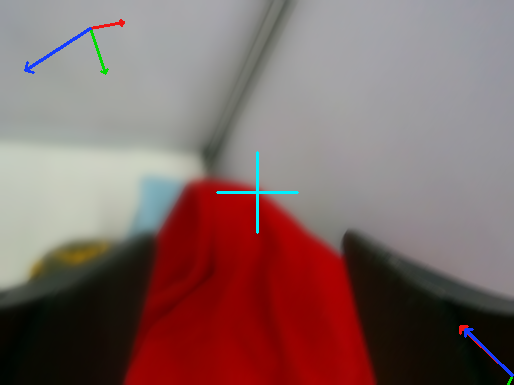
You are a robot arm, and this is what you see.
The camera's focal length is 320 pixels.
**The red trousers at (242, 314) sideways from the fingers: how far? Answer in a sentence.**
Taken left-right from the claw, the red trousers at (242, 314) are located 0.8cm to the left.

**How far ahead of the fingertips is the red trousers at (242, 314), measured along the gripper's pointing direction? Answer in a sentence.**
Ignoring sideways offset, the red trousers at (242, 314) are ahead of the fingertips along the approach axis by 0.6cm.

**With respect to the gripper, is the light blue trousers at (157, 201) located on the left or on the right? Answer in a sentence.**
The lateral correction needed for the light blue trousers at (157, 201) is to the left.

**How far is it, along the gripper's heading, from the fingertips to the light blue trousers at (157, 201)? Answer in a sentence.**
The forward distance from the fingertips along the gripper's axis to the light blue trousers at (157, 201) is 11.8cm.

